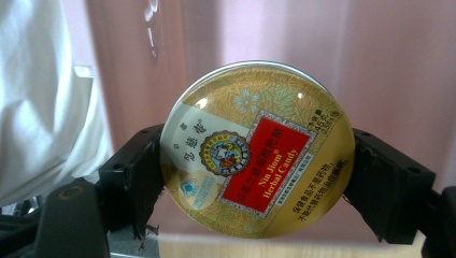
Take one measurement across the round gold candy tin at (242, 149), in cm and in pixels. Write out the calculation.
Actual size ~ 6.8 cm
Edge pixels: (161, 149), (354, 149)
Size in the image = 354 - 161 = 193 px
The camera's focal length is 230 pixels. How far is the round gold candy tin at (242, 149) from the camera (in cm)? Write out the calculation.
Distance from the camera = focal length * actual size / size in the image = 230 * 6.8 / 193 = 8.1 cm
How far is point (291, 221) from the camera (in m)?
0.09
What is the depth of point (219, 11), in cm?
20.1
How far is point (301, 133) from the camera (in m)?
0.08
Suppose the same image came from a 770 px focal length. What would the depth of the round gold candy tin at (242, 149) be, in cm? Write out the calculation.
Distance from the camera = focal length * actual size / size in the image = 770 * 6.8 / 193 = 27.1 cm
